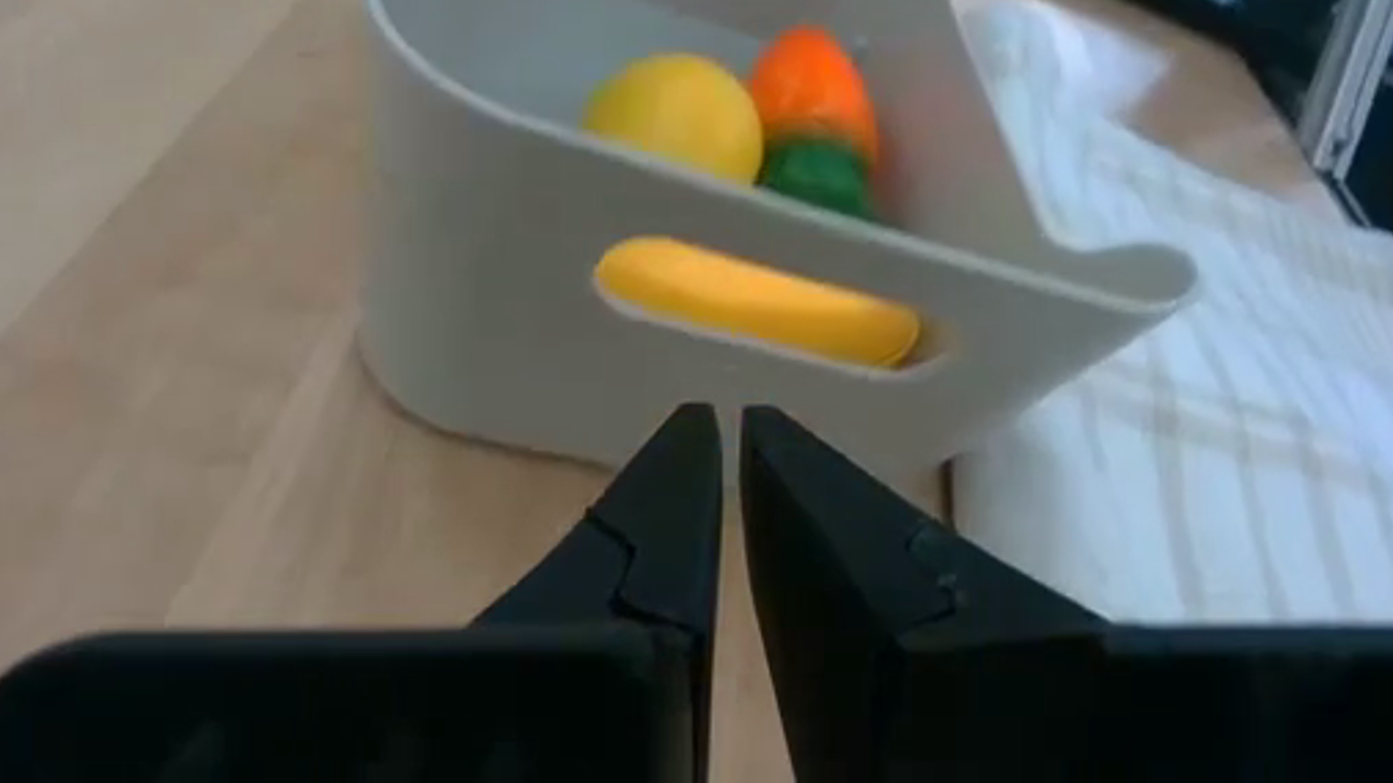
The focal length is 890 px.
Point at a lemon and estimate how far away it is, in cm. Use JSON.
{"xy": [669, 108], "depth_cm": 19.8}
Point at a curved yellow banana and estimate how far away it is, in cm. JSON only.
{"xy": [688, 284], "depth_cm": 16.4}
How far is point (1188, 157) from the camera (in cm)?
38.3
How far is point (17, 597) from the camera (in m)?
0.13
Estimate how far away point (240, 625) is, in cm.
13.7
